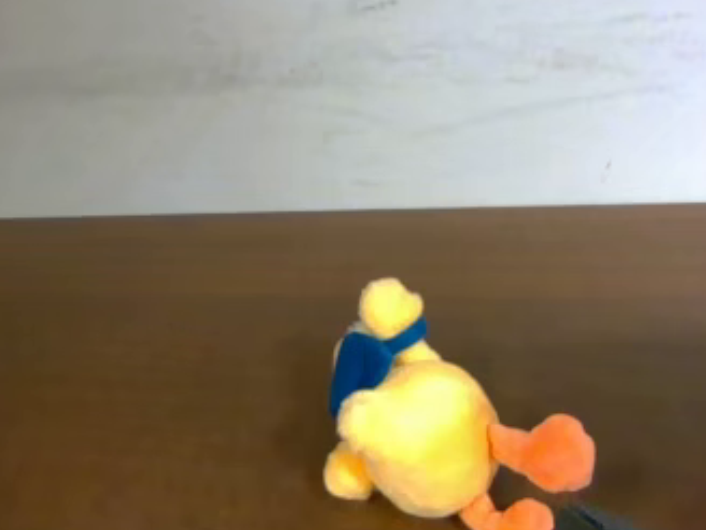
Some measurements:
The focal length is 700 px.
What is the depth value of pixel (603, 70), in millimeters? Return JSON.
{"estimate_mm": 579}

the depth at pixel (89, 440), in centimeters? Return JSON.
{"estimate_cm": 36.8}

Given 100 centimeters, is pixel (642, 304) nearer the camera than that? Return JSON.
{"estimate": true}

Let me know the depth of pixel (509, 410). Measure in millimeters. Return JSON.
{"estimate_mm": 391}

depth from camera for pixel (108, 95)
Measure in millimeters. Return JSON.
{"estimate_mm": 604}

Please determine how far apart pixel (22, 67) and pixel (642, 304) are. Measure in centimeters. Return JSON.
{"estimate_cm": 53.0}

